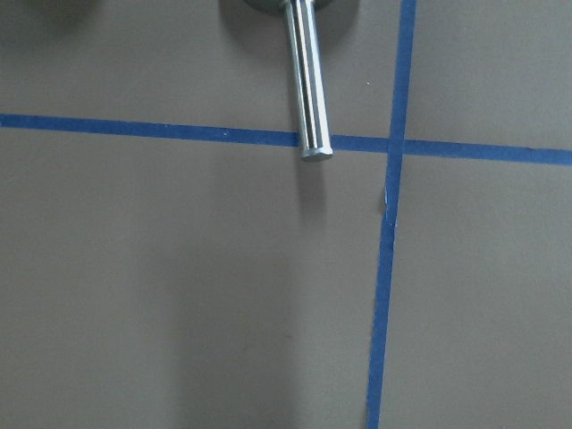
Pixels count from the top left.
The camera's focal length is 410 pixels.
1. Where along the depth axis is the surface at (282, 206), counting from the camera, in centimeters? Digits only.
28.8
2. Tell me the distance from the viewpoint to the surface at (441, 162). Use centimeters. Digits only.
27.8
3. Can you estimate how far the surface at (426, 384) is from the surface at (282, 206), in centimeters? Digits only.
15.7
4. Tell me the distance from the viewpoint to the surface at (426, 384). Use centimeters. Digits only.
28.3
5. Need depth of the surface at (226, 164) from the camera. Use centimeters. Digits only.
29.1
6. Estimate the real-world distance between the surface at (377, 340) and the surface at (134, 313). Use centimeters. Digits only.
17.4
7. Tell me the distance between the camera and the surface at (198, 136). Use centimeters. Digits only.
29.1
